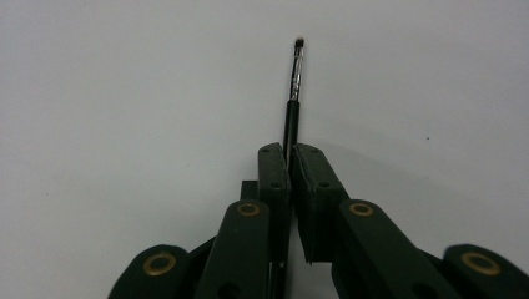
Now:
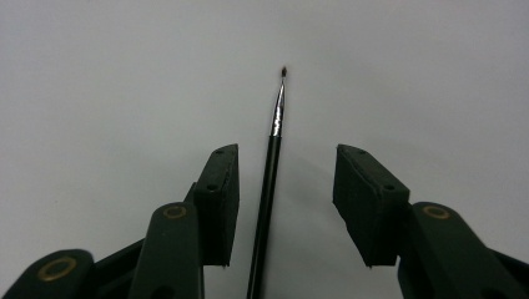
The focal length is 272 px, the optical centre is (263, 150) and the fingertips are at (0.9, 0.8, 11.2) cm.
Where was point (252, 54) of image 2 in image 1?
[265, 29]
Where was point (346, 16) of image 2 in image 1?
out of view
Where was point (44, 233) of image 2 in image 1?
[31, 229]
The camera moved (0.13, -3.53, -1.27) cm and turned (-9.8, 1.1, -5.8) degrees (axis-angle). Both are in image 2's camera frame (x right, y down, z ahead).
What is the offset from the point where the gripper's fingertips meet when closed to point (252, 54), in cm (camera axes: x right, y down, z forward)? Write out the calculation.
In image 1: (265, 29)
Lens distortion: small
Without the rotation = (265, 29) rotated by (9.8, -1.1, 5.8) degrees = (276, -31)
Disparity in y = -31 - 54 = -85 px
Pixels from centre = -31 - 150 = -181 px
Depth = (focal length × move down - pixels from centre × move ahead) / disparity = (272 × (-3.53) - (-181) × (-1.27)) / (-85) = (-960.16 - 229.87) / (-85) = -1190.03 / (-85) = 14.0 cm
Right of the camera = (x - centre x) × depth / focal length = (252 - 263) × 14.0 / 272 = -0.6 cm
Down from the camera = (y - centre y) × depth / focal length = (54 - 150) × 14.0 / 272 = -4.9 cm
Offset = (right, down, depth) - fingertips = (-0.6, -4.9, 14.0) - (0.9, 0.8, 11.2) = (-1.5, -5.7, 2.8) cm
Between the fingers? no
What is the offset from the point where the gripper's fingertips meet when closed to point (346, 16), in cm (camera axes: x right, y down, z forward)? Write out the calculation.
In image 1: out of view, so can't triangulate
Depth ≈ 14.4 cm
Right of the camera = (x - centre x) × depth / focal length = (346 - 263) × 14.4 / 272 = 4.4 cm
Down from the camera = (y - centre y) × depth / focal length = (16 - 150) × 14.4 / 272 = -7.1 cm
Offset = (right, down, depth) - fingertips = (4.4, -7.1, 14.4) - (0.9, 0.8, 11.2) = (3.5, -7.9, 3.2) cm
Between the fingers? no
